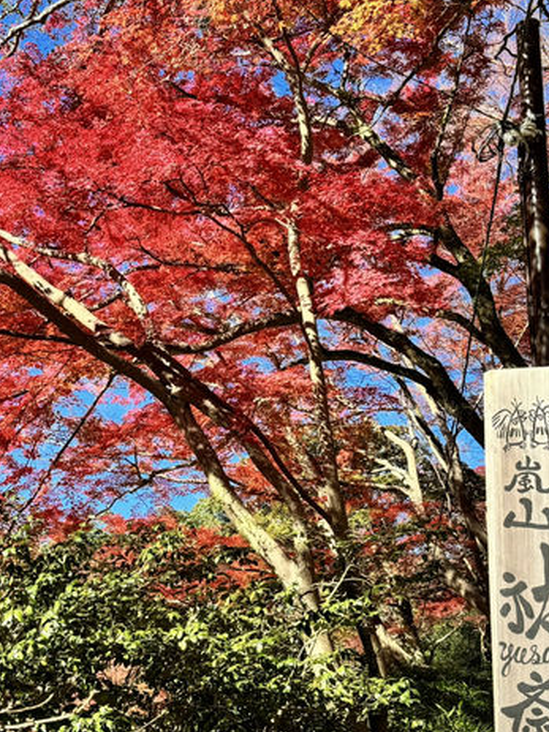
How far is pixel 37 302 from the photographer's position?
6.36m

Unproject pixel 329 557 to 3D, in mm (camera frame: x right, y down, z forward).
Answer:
(389, 1363, 7438)

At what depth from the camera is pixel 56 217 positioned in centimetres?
790

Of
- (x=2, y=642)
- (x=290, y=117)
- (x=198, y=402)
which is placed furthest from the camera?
(x=290, y=117)

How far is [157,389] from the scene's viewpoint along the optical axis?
22.8 ft

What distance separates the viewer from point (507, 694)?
11.2ft

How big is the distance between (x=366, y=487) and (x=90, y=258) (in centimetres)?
742

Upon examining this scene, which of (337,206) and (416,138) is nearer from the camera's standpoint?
(337,206)

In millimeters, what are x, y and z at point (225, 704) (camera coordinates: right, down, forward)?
(-267, 1777, 5497)

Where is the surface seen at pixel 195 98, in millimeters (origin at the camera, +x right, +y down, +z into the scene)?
(-666, -2264, 8339)

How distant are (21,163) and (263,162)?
200cm

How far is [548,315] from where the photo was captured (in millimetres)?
4384

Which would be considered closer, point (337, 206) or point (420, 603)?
point (337, 206)

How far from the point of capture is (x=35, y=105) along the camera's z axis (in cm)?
867

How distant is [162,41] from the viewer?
8682mm

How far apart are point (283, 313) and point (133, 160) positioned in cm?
177

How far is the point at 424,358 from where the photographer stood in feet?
31.0

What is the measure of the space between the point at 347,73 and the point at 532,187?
5.10 m

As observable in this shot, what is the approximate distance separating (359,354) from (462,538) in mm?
2019

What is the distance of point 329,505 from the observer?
7207 mm

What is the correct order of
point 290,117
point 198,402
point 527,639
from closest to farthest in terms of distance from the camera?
1. point 527,639
2. point 198,402
3. point 290,117

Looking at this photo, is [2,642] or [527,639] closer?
[527,639]

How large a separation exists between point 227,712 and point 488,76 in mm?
7061
